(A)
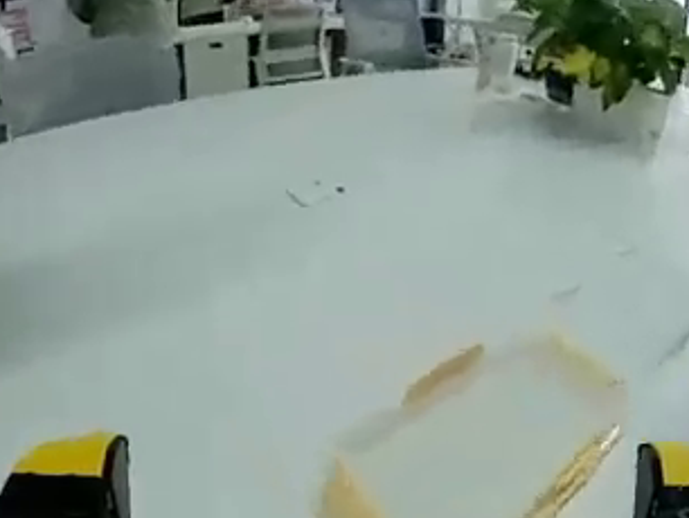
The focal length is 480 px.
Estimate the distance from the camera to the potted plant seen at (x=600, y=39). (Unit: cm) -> 68.4 centimeters
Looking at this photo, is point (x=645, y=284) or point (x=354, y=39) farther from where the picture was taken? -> point (x=354, y=39)
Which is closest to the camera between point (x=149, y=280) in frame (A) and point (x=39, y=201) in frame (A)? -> point (x=149, y=280) in frame (A)
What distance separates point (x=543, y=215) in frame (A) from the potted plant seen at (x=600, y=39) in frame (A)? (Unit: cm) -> 44.8 centimeters
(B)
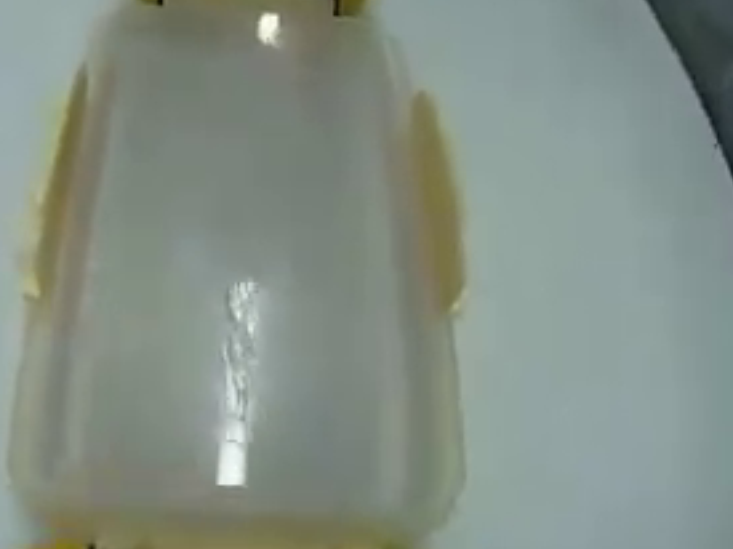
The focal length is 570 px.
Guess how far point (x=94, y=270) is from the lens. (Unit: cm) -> 13.7 centimeters
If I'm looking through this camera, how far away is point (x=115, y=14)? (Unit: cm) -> 18.8 centimeters
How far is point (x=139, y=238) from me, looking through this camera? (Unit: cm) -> 14.4 centimeters
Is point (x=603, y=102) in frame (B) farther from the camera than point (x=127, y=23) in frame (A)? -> no
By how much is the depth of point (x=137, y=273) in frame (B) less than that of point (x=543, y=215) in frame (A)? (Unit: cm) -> 35.3 centimeters
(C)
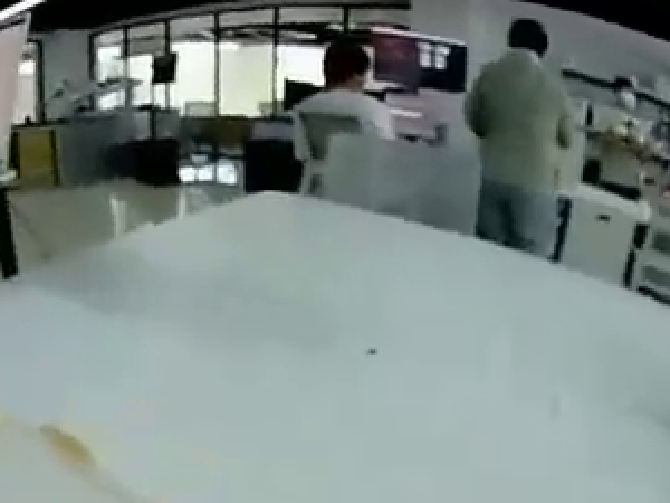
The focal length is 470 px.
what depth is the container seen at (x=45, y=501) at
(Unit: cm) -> 23.8 centimeters
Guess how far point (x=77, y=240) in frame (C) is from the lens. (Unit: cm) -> 288.4 centimeters
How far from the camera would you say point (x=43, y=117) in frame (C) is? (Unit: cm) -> 501.5 centimeters
